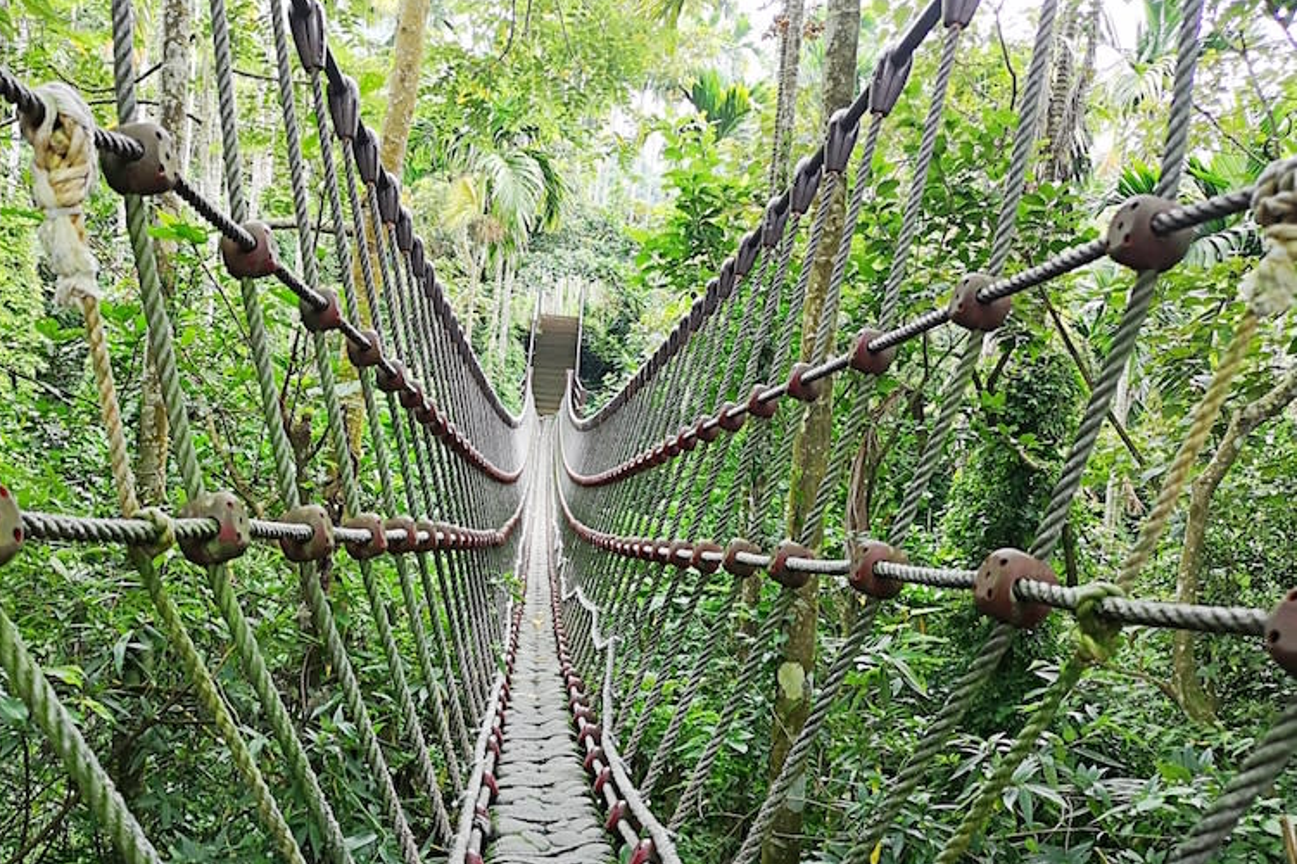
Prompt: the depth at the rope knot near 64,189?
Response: The rope knot near 64,189 sits about 0.955 metres away.

